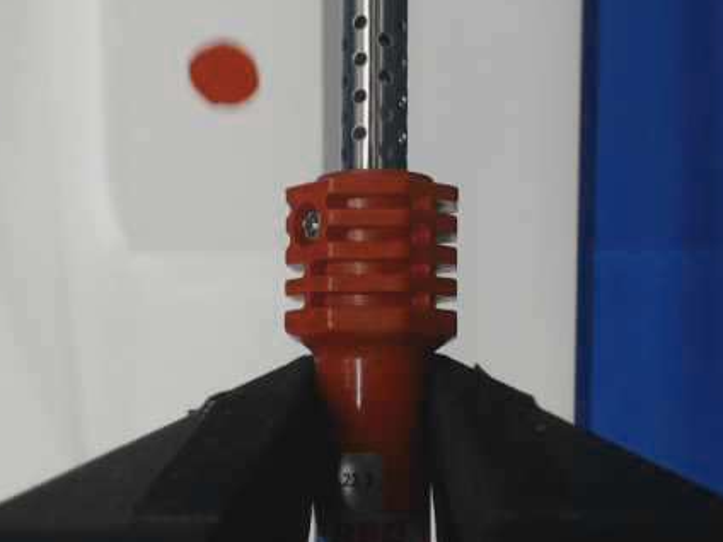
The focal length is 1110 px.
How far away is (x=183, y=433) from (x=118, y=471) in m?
0.014

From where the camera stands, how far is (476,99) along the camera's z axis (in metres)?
0.352

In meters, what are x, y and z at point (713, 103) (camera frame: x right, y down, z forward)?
(0.116, -0.055, 0.369)

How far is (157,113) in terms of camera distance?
0.325 m

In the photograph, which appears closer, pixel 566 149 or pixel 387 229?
pixel 387 229

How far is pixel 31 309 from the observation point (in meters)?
0.331

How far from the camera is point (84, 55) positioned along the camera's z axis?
0.325 meters

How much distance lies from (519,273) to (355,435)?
224 mm

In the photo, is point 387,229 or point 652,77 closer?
point 387,229

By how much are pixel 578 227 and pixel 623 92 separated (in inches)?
1.80

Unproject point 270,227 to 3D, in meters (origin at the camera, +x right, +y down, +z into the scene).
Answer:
(-0.028, -0.013, 0.340)

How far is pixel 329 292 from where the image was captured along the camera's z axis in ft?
0.485

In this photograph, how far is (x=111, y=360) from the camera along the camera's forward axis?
1.108 ft

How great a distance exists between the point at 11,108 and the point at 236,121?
0.064 meters

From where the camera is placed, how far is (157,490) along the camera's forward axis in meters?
0.090

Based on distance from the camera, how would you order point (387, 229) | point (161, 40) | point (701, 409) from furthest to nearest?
point (701, 409), point (161, 40), point (387, 229)

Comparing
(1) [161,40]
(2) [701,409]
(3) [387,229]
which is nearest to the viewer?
(3) [387,229]

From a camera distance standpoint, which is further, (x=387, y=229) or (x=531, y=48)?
(x=531, y=48)

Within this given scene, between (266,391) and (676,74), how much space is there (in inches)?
10.81

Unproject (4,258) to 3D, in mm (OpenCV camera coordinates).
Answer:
(-105, -4, 328)

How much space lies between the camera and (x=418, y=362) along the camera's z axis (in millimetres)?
150

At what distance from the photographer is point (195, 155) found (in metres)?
0.329

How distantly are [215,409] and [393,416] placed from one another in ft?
0.116
